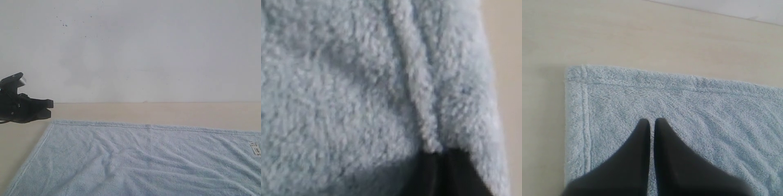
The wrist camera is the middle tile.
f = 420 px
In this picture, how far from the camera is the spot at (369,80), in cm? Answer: 11.0cm
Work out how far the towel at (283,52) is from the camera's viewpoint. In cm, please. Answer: 10.6cm
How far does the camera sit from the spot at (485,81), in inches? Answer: 4.5in
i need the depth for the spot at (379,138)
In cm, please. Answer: 11.4cm
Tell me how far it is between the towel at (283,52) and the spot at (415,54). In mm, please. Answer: 31mm
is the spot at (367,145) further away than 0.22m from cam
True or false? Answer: false
